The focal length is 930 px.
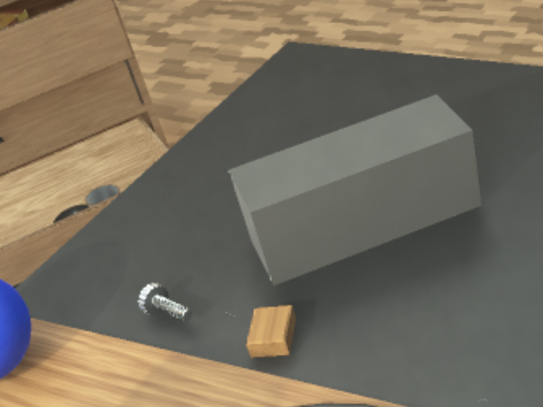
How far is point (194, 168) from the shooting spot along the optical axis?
0.699 meters

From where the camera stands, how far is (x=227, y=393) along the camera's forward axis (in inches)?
19.67

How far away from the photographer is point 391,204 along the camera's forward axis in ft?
1.840

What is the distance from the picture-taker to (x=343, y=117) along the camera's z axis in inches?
27.90

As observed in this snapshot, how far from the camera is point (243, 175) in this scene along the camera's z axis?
569mm

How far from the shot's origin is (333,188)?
54.3cm

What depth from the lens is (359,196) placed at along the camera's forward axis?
0.551m

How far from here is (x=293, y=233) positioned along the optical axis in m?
0.551
